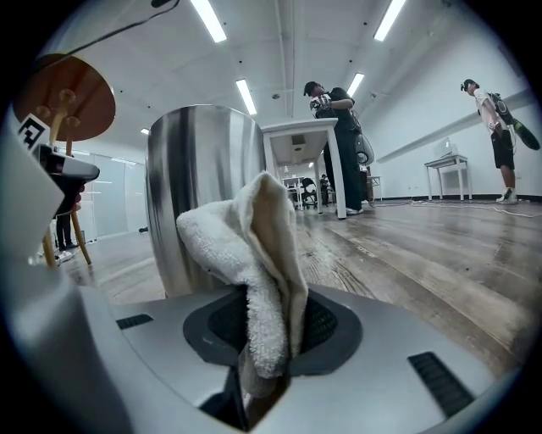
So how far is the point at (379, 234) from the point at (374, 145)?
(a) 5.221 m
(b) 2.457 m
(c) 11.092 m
a
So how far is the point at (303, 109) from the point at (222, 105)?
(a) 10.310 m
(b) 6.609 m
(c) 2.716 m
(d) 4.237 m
c
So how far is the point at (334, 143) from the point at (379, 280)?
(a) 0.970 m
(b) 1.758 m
a
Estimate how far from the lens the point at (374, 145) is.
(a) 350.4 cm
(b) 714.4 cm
a
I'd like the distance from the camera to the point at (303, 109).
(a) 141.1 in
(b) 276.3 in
a
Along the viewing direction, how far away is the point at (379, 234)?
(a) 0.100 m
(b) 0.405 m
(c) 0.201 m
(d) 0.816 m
b
